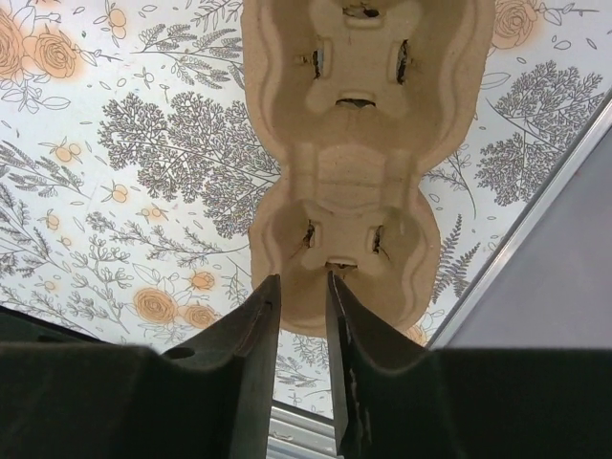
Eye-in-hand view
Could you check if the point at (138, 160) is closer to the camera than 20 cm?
no
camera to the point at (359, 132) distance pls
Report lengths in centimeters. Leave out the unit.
19.1
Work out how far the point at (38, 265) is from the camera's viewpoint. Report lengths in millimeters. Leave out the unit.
323
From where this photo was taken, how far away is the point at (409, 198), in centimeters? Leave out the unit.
19.3
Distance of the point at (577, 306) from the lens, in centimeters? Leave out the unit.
26.2
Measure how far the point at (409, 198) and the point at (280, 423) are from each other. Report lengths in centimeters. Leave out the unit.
30.1
